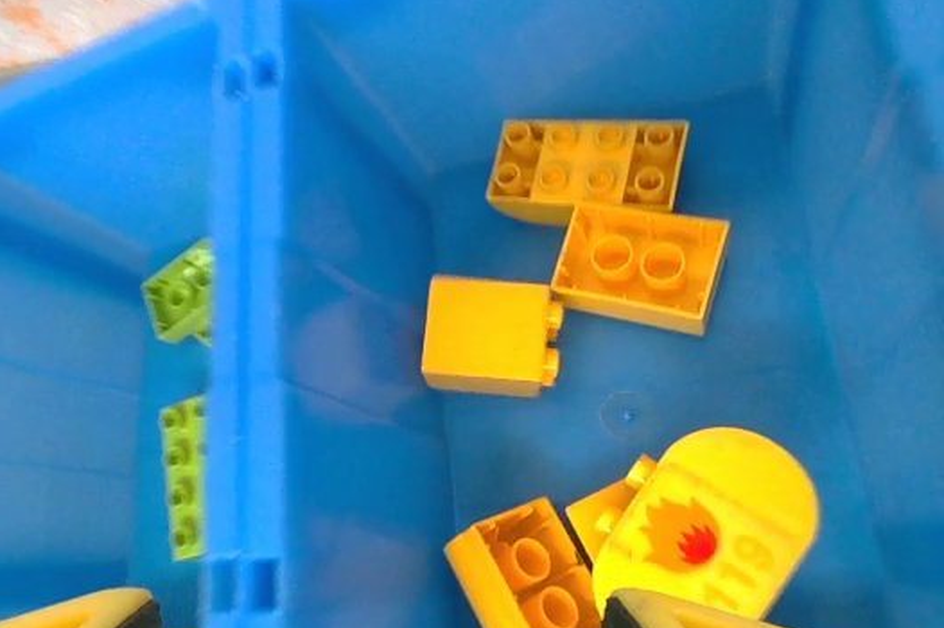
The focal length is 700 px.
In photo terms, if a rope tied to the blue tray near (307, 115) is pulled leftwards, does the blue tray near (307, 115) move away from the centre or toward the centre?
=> away from the centre
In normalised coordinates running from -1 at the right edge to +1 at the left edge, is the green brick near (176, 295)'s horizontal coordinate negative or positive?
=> positive
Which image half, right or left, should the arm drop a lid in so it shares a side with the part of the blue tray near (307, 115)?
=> left
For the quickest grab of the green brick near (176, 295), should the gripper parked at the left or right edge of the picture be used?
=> left
